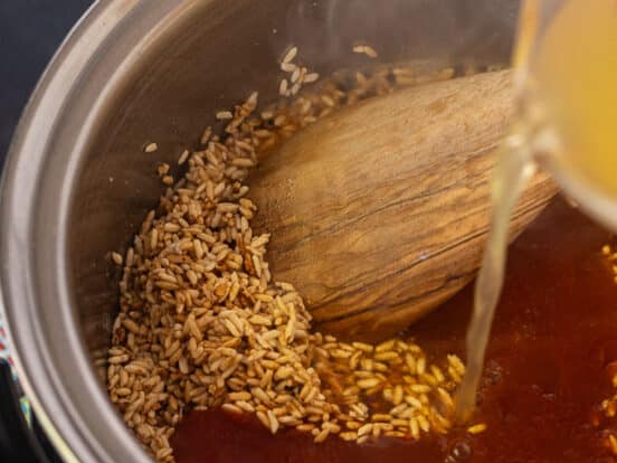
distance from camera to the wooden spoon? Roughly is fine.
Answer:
362mm
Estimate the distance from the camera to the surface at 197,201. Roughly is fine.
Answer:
379mm
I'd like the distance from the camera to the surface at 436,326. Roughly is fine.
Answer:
375mm
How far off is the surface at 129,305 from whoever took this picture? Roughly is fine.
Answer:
364mm
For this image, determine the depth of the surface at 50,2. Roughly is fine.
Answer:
434mm
